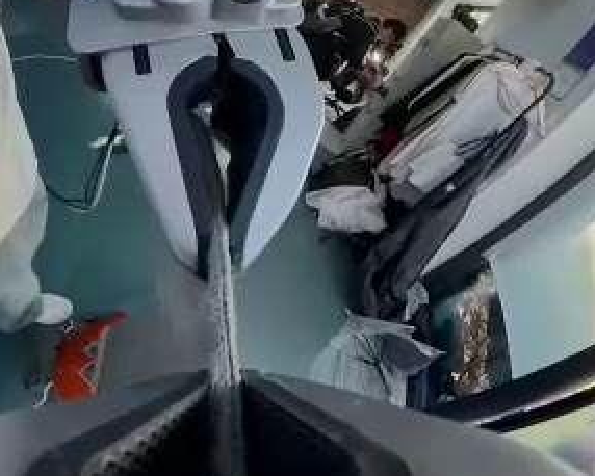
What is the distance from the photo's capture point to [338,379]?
1.397m

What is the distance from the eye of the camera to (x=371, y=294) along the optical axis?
1618mm

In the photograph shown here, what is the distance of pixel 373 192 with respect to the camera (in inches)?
73.43

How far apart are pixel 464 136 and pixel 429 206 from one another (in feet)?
1.247

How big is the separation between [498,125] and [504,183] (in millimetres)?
279

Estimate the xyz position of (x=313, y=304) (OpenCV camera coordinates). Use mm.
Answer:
(81, 331, 1577)

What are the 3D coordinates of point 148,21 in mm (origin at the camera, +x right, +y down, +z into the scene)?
(-63, -96, 109)

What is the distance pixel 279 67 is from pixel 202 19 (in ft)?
0.140

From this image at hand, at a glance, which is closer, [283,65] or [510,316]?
[283,65]

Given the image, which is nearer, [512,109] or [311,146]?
[311,146]

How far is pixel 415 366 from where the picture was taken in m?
1.443

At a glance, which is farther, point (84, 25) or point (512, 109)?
point (512, 109)

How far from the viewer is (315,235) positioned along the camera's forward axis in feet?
6.212

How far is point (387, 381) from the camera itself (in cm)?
149.5

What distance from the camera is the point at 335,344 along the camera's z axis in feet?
4.901

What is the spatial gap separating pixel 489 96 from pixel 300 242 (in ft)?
3.965

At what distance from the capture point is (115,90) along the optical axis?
0.110m

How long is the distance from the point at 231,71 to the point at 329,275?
1.655 m

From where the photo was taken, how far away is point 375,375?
59.12 inches

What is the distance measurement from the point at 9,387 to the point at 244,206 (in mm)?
1163

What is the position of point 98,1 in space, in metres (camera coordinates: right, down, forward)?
(-0.086, -0.108, 0.100)
